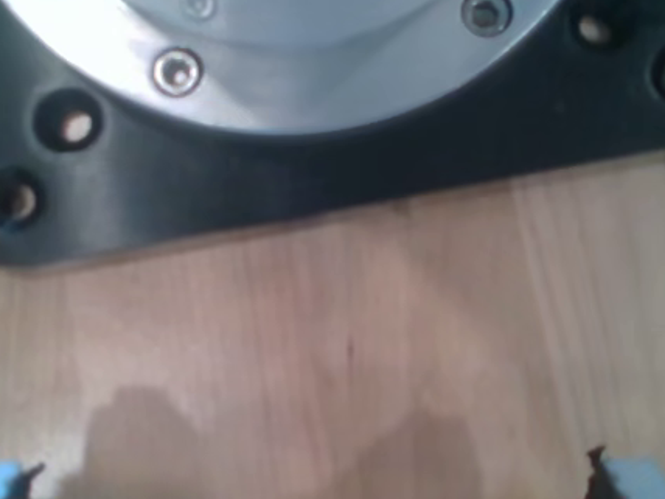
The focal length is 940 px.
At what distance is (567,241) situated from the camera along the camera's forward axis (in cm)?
17.2

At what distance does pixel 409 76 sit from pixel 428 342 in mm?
48

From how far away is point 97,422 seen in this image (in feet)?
0.565

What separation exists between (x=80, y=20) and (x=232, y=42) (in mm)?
35

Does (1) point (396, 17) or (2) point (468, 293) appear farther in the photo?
(2) point (468, 293)

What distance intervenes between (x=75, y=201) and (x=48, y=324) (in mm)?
23

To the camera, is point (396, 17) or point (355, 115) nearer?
point (396, 17)

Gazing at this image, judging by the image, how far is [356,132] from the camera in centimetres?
15.8

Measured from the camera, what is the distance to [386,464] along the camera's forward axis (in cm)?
17.0

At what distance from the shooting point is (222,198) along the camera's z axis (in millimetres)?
170

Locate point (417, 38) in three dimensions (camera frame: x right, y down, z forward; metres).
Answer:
(0.013, -0.031, 0.140)

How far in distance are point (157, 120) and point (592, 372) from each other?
88 mm

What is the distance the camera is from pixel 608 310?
17.1 centimetres

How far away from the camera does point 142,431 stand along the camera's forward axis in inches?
6.77

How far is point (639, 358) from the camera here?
17.0 centimetres

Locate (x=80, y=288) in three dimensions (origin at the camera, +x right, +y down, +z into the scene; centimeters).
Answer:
(-4.6, 0.7, 17.4)

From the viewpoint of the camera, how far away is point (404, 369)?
0.562ft

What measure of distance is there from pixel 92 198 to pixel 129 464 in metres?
0.048

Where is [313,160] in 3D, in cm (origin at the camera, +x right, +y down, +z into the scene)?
(-0.3, -1.5, 15.9)

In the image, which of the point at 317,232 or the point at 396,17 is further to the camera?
the point at 317,232
